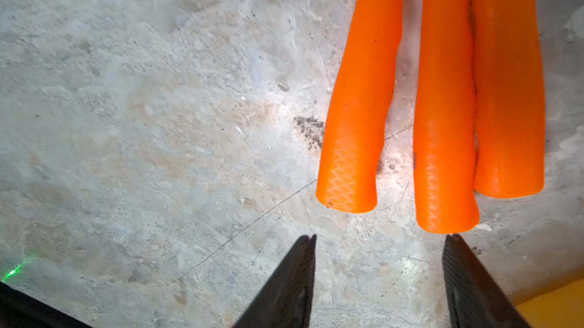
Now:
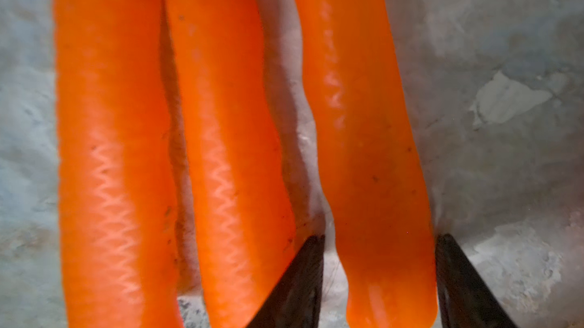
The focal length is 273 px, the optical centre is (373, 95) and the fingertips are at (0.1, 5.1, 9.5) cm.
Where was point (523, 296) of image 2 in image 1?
out of view
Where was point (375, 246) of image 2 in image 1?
[511, 108]
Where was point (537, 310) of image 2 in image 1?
out of view
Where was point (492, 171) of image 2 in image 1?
[578, 77]
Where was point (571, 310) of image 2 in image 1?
out of view
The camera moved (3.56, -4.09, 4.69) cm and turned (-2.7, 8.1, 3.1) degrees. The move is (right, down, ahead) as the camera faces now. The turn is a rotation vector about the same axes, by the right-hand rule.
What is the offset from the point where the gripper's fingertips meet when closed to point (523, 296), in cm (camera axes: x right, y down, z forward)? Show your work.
Match in image 1: out of view, so can't triangulate
Estimated depth: about 11.3 cm
Right of the camera: about 6.2 cm
Down from the camera: about 7.8 cm
Offset = (right, down, depth) - fingertips = (6.2, 7.8, 11.3) - (0.1, 5.1, 9.5) = (6.1, 2.7, 1.8) cm
Would closing now pinch that exact spot? no
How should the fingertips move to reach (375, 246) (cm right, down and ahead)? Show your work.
Match in image 1: (511, 108)
Lens distortion: small
Corrected for the turn = (511, 108) rotated by (2.7, -8.1, -3.1) degrees = (466, 89)
Disparity in y = 89 - 246 = -157 px
Pixels from centre = 89 - 95 = -6 px
Depth = (focal length * move down - pixels from centre * move ahead) / disparity = (273 * (-4.09) - (-6) * 4.69) / (-157) = (-1116.57 - (-28.14)) / (-157) = -1088.43 / (-157) = 6.9 cm
Right of the camera: about 0.0 cm
Down from the camera: about 3.6 cm
Offset = (right, down, depth) - fingertips = (0.0, 3.6, 6.9) - (0.1, 5.1, 9.5) = (-0.1, -1.5, -2.6) cm
Would closing now pinch that exact spot? no
